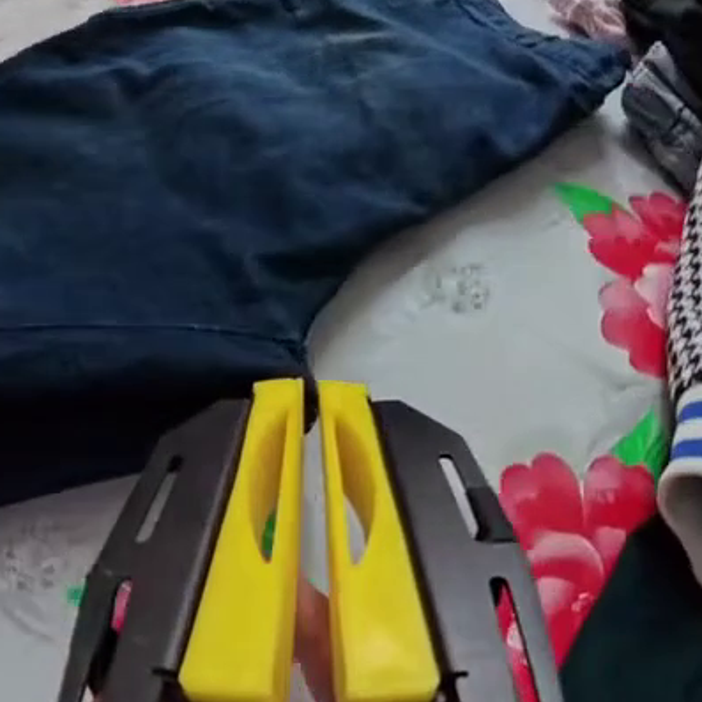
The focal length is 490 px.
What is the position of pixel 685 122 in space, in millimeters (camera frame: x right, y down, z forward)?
(326, -223, 401)

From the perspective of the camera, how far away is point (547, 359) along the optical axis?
301 millimetres

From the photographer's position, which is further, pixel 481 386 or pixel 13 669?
pixel 481 386

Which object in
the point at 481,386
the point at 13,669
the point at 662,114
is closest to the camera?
the point at 13,669

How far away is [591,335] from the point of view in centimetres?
31.7

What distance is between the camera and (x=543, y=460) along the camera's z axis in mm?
268

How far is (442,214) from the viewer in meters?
0.349

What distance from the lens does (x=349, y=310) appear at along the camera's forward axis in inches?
11.62

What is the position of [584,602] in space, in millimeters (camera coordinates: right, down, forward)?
(130, 130, 232)

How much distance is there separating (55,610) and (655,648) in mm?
317

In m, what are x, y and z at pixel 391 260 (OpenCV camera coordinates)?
(0.027, -0.058, 0.320)

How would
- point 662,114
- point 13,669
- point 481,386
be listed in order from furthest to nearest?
1. point 662,114
2. point 481,386
3. point 13,669

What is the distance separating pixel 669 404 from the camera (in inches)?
11.83

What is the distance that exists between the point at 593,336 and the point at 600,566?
5.84 inches

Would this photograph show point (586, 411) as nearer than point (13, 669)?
No

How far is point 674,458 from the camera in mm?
229

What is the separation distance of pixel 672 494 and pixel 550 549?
0.246ft

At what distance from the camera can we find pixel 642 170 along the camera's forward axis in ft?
1.411

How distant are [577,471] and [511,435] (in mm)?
45

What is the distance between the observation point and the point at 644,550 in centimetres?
24.5

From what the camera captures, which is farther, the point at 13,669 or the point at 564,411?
the point at 564,411

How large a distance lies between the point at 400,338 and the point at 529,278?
0.363 feet

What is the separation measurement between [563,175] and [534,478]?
27.0 centimetres
